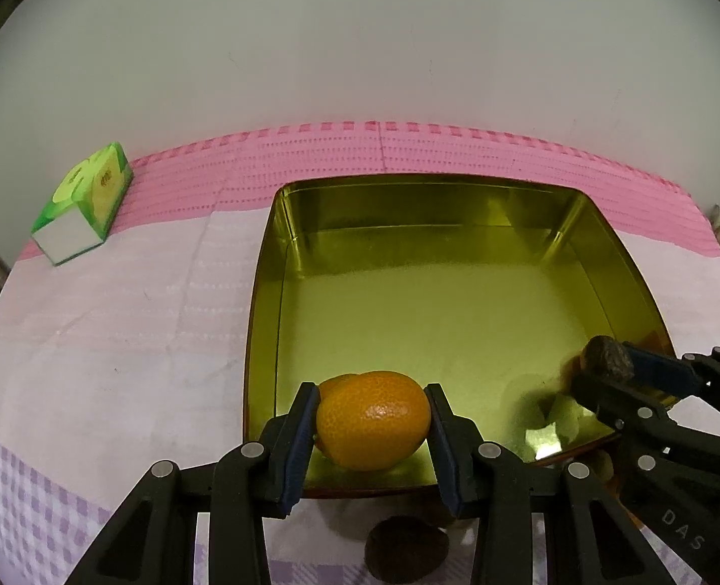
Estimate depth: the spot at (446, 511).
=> Approximately 121 mm.
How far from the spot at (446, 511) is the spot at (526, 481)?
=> Approximately 89 mm.
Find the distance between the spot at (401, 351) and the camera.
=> Approximately 173 mm.
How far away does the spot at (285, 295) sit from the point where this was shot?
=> Approximately 197 mm.
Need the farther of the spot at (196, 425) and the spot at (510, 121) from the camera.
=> The spot at (510, 121).
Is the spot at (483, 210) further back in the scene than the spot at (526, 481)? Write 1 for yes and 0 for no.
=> 1
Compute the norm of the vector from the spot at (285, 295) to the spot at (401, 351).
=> Approximately 82 mm.
